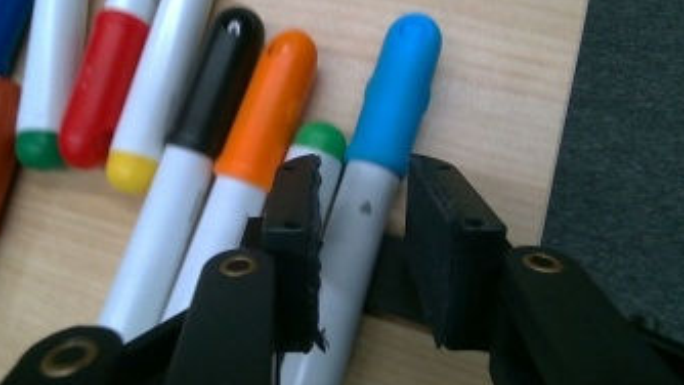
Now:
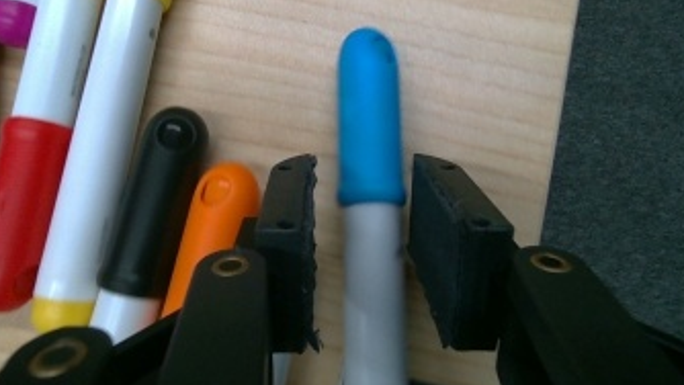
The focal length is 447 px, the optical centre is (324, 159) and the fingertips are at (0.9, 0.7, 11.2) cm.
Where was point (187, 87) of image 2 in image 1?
[248, 1]
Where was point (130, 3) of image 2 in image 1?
out of view
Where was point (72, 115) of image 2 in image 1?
[151, 15]
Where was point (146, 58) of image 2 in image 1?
out of view
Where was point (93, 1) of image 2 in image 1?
out of view
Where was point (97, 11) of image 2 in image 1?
out of view
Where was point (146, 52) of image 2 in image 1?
out of view
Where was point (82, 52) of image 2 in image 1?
out of view
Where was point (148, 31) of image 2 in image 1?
out of view
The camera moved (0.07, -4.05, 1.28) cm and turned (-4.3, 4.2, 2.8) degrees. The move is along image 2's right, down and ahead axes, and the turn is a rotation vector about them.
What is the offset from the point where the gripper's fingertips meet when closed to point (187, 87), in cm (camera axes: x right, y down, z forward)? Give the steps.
Same point in image 1: (248, 1)
Lens distortion: small
Without the rotation = (248, 1) rotated by (4.3, -4.2, -2.8) degrees = (202, -36)
Disparity in y = -36 - 87 = -123 px
Pixels from centre = -36 - 159 = -195 px
Depth = (focal length * move down - pixels from centre * move ahead) / disparity = (447 * (-4.05) - (-195) * 1.28) / (-123) = (-1810.35 - (-249.6)) / (-123) = -1560.75 / (-123) = 12.7 cm
Right of the camera = (x - centre x) * depth / focal length = (187 - 324) * 12.7 / 447 = -3.9 cm
Down from the camera = (y - centre y) * depth / focal length = (87 - 159) * 12.7 / 447 = -2.0 cm
From the fingertips = (right, down, depth) - fingertips = (-3.9, -2.0, 12.7) - (0.9, 0.7, 11.2) = (-4.8, -2.7, 1.5) cm
Would the fingertips close on that exact spot? no
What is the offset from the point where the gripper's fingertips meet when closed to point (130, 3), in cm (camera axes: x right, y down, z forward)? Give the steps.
Same point in image 1: out of view, so can't triangulate
Depth by eye ~ 11.7 cm
Right of the camera = (x - centre x) * depth / focal length = (130 - 324) * 11.7 / 447 = -5.1 cm
Down from the camera = (y - centre y) * depth / focal length = (3 - 159) * 11.7 / 447 = -4.1 cm
From the fingertips = (right, down, depth) - fingertips = (-5.1, -4.1, 11.7) - (0.9, 0.7, 11.2) = (-6.0, -4.8, 0.5) cm
Would the fingertips close on that exact spot? no
